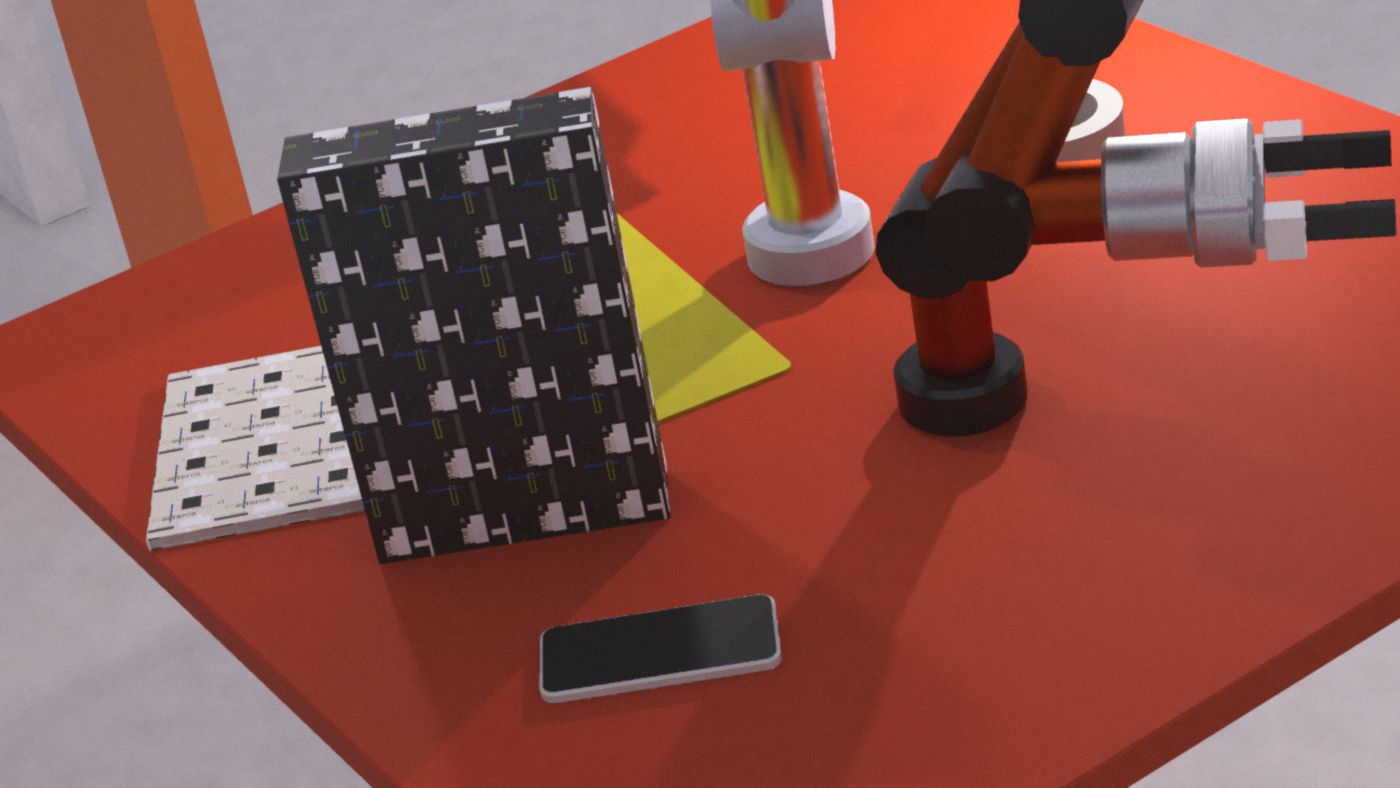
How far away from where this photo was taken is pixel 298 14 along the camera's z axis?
4.937 metres

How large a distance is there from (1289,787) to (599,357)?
1315 mm

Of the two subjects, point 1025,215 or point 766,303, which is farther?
point 766,303

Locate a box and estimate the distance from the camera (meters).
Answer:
[478, 324], 1.730 meters

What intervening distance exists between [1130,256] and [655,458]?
1.061ft

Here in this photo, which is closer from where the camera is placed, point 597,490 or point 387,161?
point 387,161

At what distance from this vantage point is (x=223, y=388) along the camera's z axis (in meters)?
2.029

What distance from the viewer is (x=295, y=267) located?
2.193 metres

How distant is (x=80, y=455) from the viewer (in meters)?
1.999

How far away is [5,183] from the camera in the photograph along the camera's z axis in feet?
14.547

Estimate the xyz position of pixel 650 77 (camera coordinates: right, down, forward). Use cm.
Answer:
(-4.2, -26.7, 238.7)

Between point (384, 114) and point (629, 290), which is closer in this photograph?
point (629, 290)

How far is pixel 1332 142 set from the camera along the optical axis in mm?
1703

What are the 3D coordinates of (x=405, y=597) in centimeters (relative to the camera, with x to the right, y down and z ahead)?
(-18.5, 12.8, 178.2)

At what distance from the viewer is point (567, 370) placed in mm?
1750

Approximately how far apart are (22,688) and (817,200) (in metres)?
1.633

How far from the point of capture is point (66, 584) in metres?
3.490

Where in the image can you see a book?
[250,450]

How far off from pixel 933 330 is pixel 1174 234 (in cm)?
19.9
